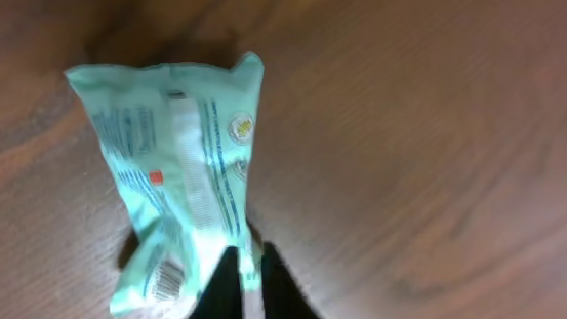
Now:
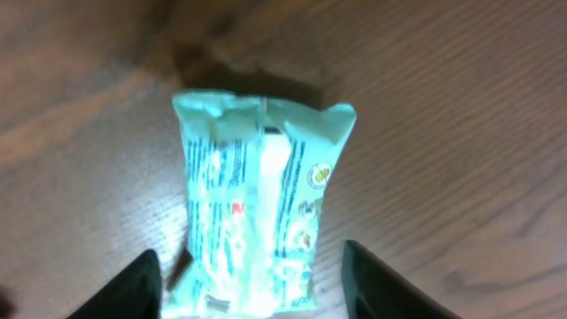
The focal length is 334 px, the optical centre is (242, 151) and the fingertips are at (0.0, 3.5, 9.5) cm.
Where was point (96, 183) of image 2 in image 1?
[32, 231]
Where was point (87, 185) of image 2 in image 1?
[22, 235]
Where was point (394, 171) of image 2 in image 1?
[330, 190]
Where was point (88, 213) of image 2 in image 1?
[26, 264]
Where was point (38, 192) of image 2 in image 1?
out of view
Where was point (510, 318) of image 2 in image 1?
[455, 318]
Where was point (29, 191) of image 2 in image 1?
out of view
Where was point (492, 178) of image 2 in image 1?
[421, 188]
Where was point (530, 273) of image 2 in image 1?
[467, 272]
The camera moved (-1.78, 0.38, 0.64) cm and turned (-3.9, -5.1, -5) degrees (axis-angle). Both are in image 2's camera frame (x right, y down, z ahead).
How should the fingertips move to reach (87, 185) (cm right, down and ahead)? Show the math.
Match in image 1: (22, 235)
Lens distortion: small, but the parallax is too slight for a reliable depth
Estimated depth ≈ 16.8 cm
Right of the camera = (x − centre x) × depth ÷ focal length = (87 − 242) × 16.8 ÷ 334 = -7.8 cm
Down from the camera = (y − centre y) × depth ÷ focal length = (185 − 151) × 16.8 ÷ 334 = 1.7 cm
From the fingertips = (right, down, depth) − fingertips = (-7.8, 1.7, 16.8) − (0.0, 3.5, 9.5) = (-7.8, -1.8, 7.3) cm
Would closing now pinch that exact spot? no
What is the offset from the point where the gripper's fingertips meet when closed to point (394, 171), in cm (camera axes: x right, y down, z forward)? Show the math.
Match in image 1: (330, 190)
Lens distortion: small
With the camera's turn undone = (330, 190) rotated by (3.9, 5.1, 5) degrees = (359, 177)
Disparity in x = 359 − 394 = -35 px
Pixels from centre = 359 − 242 = 117 px
Depth = (focal length × move right − pixels from centre × move ahead) ÷ disparity = (334 × (-1.78) − 117 × 0.64) ÷ (-35) = (-594.52 − 74.88) ÷ (-35) = -669.4 ÷ (-35) = 19.1 cm
Right of the camera = (x − centre x) × depth ÷ focal length = (394 − 242) × 19.1 ÷ 334 = 8.7 cm
Down from the camera = (y − centre y) × depth ÷ focal length = (171 − 151) × 19.1 ÷ 334 = 1.1 cm
From the fingertips = (right, down, depth) − fingertips = (8.7, 1.1, 19.1) − (0.0, 3.5, 9.5) = (8.7, -2.4, 9.6) cm
Would closing now pinch that exact spot? no
